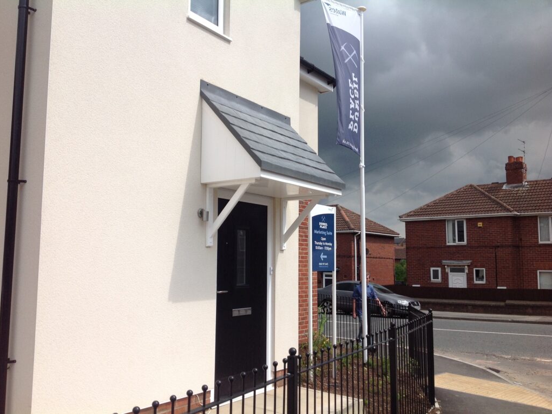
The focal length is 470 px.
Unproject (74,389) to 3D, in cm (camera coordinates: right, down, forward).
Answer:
(-155, 141, 364)

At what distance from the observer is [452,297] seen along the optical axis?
81.5 ft

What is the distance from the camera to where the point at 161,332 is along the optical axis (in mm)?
4366

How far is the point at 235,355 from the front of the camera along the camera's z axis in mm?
5347

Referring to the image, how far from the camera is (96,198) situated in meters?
3.90

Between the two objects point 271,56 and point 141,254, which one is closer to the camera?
point 141,254

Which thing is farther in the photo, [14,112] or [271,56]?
[271,56]

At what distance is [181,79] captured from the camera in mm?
4827

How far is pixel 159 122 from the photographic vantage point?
4.53m

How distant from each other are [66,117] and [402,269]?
5435cm

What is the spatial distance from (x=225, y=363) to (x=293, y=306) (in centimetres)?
148

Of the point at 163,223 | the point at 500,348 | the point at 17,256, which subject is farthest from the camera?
the point at 500,348

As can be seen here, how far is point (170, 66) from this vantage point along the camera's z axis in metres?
4.70

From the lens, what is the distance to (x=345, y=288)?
76.7 ft

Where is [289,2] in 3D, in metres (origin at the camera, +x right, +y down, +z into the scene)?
(0.19, -2.85, 6.63)

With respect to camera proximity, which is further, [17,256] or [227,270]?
[227,270]

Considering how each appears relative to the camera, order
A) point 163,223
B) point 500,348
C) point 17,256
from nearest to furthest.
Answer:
point 17,256
point 163,223
point 500,348

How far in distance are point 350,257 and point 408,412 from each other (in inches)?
1090

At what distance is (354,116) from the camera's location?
825 cm

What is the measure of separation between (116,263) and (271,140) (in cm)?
222

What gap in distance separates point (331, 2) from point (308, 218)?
12.0 feet

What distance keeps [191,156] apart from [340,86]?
3857 mm

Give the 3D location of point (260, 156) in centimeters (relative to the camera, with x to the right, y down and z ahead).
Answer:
(-15, -49, 457)
